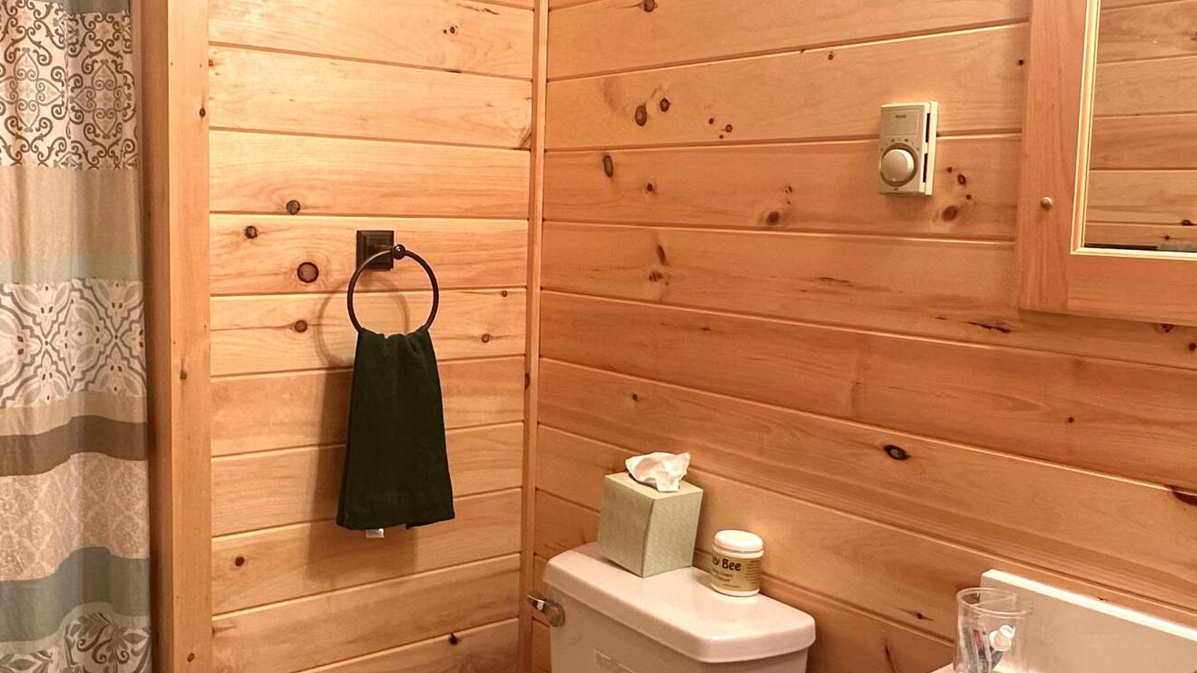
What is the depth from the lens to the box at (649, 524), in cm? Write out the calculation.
Edge pixels: (598, 524), (699, 524)
Physical size across the view ≈ 16.2 cm
Size in the image = 699 − 598 = 101 px
Focal length ≈ 1100 px
Depth = focal length × physical size ÷ size in the image = 1100 × 16.2 ÷ 101 = 176.4 cm
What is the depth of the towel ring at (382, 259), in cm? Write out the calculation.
Edge pixels: (364, 229), (364, 336)
Physical size across the view ≈ 18.2 cm
Size in the image = 336 − 229 = 107 px
Depth = focal length × physical size ÷ size in the image = 1100 × 18.2 ÷ 107 = 187.1 cm
